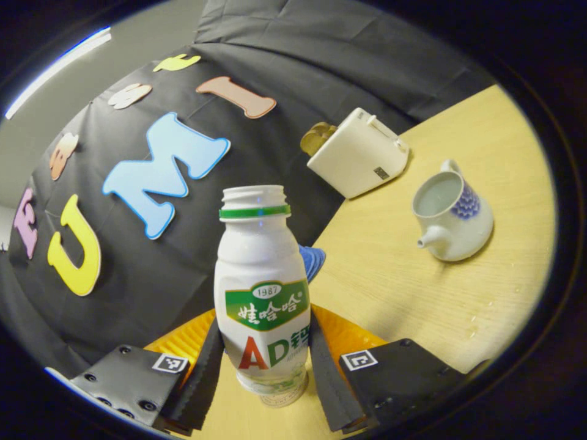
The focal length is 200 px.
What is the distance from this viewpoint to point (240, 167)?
21.28 inches

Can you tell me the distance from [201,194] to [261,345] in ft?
1.652

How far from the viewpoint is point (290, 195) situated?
57.6 cm

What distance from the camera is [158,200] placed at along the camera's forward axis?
1.512 ft

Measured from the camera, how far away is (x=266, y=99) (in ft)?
1.945

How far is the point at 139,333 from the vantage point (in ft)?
1.265

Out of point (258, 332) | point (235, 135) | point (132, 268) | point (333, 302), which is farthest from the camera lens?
point (235, 135)

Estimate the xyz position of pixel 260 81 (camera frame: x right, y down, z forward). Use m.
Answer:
(-0.101, -0.645, 0.602)

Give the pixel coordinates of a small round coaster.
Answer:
[288, 399]

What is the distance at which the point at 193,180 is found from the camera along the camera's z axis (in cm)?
49.6

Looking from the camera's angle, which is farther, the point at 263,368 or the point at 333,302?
the point at 333,302

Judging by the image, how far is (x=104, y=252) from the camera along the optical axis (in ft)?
1.279

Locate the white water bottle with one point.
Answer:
[261,288]

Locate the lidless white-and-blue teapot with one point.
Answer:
(452,213)

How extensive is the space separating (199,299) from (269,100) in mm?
797

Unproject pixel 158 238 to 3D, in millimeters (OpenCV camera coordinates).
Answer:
(-374, 59, 450)

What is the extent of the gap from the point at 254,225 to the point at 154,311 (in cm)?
59.9

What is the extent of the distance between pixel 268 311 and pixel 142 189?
585 mm

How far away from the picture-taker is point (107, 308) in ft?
1.180

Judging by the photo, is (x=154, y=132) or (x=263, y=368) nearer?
(x=263, y=368)
